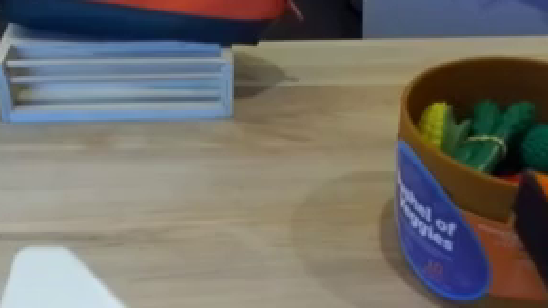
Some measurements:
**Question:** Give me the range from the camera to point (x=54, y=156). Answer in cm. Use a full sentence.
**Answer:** The distance between the camera and point (x=54, y=156) comes out to 49.8 cm.

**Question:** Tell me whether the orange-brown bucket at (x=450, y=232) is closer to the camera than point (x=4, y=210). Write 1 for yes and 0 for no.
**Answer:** 1

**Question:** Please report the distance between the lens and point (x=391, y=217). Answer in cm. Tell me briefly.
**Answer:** From the lens, point (x=391, y=217) is about 46.3 cm away.

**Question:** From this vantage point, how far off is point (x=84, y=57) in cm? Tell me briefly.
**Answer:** The camera is separated from point (x=84, y=57) by 53.3 cm.

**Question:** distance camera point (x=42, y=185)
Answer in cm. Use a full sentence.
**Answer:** From where the picture was taken, point (x=42, y=185) is about 47.0 cm away.

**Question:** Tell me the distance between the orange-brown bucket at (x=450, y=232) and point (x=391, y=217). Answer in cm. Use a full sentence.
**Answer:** The direct distance between the orange-brown bucket at (x=450, y=232) and point (x=391, y=217) works out to 9.7 cm.

